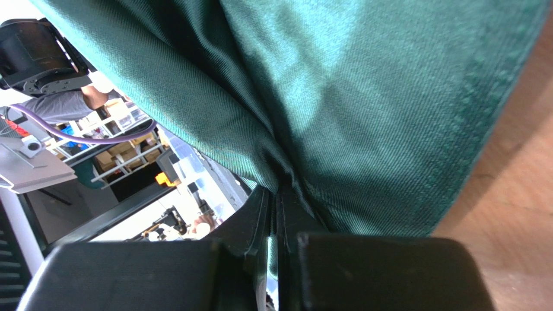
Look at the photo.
The distance between the lens and point (149,109) is 113 millimetres.
Point (183,231) appears at a camera distance of 1015 millimetres.
Seen from the camera, point (250,82) lies at a depth of 121 millimetres.
Looking through the camera, point (127,14) is about 107 millimetres away.
Point (407,285) sits 30 millimetres from the camera.
Straight-line distance, point (407,285) to point (183,231): 1076 millimetres.
In camera coordinates, point (52,192) has a depth of 4352 millimetres.
The distance between the camera and point (491,38) comes out to 46 millimetres.
